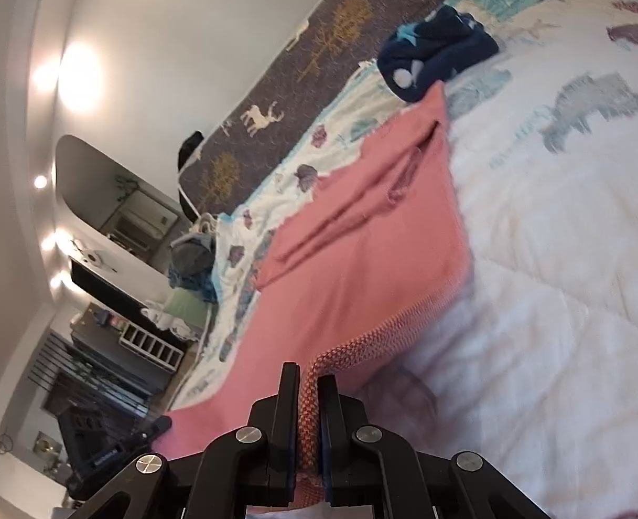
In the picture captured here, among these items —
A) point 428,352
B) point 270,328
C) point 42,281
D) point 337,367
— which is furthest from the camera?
point 42,281

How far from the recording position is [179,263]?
1448 mm

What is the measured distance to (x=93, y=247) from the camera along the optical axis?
2.844 m

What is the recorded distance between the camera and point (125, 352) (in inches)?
148.55

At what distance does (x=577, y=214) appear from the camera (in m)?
0.135

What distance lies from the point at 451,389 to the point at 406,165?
24.3 centimetres

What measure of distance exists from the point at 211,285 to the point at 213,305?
0.309ft

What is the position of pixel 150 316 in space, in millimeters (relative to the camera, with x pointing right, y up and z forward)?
(-1828, -588, 3145)

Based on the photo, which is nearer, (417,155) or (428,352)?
(428,352)

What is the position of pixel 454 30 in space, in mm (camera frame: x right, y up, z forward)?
(196, 336, 352)

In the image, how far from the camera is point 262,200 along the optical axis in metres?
1.272

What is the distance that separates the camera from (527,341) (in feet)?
0.414

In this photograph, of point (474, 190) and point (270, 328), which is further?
point (270, 328)

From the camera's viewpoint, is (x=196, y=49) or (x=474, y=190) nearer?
(x=474, y=190)

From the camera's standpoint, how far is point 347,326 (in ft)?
0.834

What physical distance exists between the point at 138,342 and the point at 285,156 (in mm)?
3885

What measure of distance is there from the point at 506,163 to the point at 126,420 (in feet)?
18.029

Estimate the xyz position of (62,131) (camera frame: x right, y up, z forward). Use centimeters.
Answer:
(-191.8, 103.0, 174.4)

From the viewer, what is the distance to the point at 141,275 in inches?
119.50

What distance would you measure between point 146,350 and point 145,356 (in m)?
0.078

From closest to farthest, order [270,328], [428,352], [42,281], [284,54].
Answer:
1. [428,352]
2. [270,328]
3. [284,54]
4. [42,281]

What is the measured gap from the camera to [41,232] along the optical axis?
2453mm

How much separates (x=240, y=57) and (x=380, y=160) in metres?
1.303
